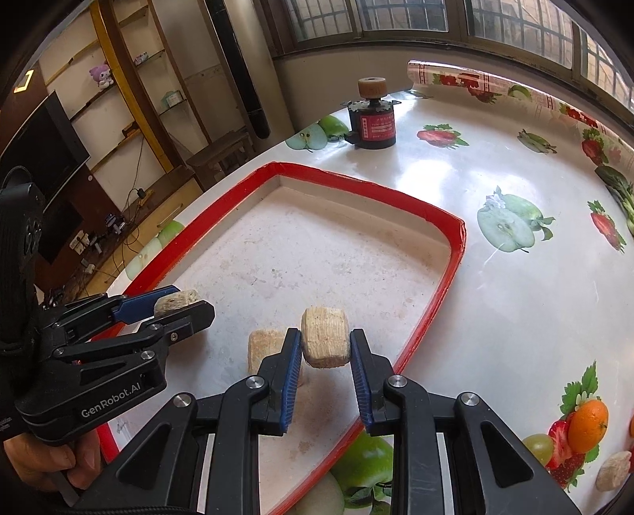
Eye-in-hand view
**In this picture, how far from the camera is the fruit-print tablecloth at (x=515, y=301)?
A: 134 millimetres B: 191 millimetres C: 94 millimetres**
A

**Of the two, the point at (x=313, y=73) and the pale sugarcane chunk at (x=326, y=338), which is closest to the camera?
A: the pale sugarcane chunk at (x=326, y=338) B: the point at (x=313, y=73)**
A

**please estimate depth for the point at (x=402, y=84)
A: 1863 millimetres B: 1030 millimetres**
B

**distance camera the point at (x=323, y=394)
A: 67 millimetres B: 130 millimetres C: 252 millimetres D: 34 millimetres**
B

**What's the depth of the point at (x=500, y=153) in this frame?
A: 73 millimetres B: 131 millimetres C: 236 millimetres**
C

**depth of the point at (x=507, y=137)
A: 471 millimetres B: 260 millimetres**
B

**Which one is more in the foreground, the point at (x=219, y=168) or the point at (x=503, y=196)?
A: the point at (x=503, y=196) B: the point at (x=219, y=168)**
A

